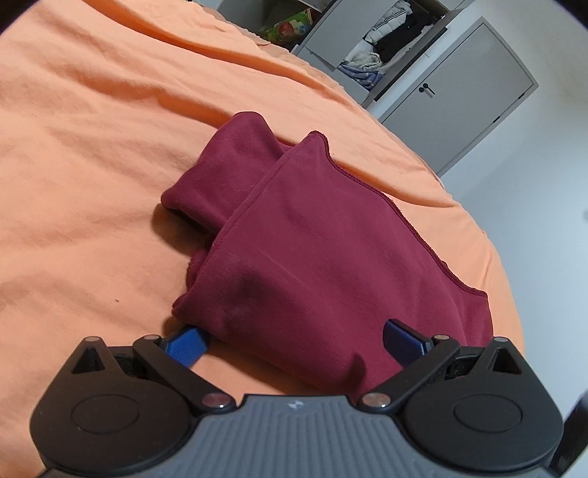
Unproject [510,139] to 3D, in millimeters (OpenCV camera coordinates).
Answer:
(2311, -1248, 2135)

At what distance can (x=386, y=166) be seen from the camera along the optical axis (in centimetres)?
54.7

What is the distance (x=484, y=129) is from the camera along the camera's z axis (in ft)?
7.252

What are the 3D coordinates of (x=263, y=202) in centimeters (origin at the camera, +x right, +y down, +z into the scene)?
(-2.7, -4.2, 21.8)

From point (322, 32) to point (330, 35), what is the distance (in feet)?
0.305

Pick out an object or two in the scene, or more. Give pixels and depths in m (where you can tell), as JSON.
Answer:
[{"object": "orange bedsheet", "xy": [92, 147], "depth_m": 0.146}, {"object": "maroon garment", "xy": [294, 239]}]

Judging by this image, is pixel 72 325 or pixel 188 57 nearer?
pixel 72 325

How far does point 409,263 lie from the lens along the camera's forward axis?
0.314 m

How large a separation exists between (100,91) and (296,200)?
0.730 feet

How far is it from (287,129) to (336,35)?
2.586 metres

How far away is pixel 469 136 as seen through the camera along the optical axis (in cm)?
232.4

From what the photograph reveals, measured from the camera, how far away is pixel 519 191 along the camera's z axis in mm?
1938

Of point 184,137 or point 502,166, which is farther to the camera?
point 502,166

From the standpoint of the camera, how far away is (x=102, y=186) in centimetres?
14.3

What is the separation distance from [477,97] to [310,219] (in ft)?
9.822

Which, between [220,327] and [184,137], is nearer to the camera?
[220,327]

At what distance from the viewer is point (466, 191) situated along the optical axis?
2.695 metres

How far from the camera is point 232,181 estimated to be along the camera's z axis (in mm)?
213
